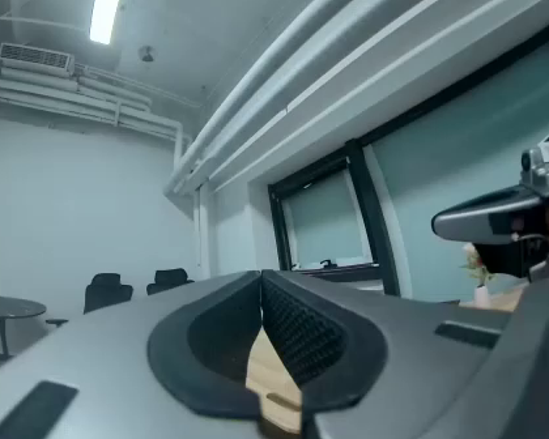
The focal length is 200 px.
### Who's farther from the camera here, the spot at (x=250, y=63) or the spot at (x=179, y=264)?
The spot at (x=179, y=264) is further away.

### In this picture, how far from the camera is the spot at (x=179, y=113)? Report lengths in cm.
251 cm or so.

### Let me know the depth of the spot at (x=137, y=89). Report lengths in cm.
Maybe 181 cm.

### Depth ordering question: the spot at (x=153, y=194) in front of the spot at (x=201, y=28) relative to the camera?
Nope

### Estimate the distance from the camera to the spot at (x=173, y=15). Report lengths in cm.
The spot at (x=173, y=15) sits about 117 cm away.

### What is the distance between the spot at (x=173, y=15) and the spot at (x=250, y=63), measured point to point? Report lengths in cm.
About 100 cm apart.

